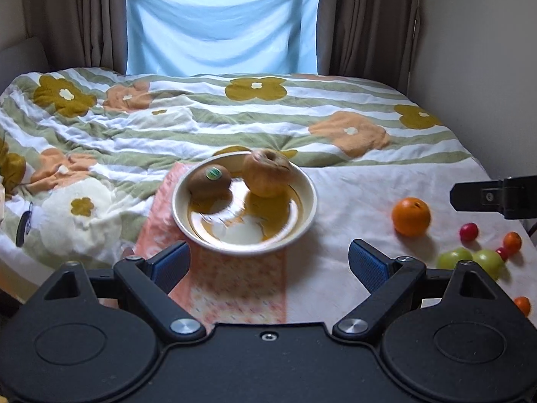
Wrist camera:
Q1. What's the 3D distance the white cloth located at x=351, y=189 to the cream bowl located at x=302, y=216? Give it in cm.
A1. 11.5

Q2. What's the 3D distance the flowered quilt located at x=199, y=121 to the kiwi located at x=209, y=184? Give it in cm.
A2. 65.2

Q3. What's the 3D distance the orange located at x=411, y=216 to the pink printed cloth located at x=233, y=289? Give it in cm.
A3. 25.1

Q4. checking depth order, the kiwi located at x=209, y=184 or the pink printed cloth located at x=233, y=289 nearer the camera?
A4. pink printed cloth

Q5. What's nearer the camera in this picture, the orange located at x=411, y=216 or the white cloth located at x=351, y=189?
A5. orange

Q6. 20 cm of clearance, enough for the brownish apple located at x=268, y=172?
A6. yes

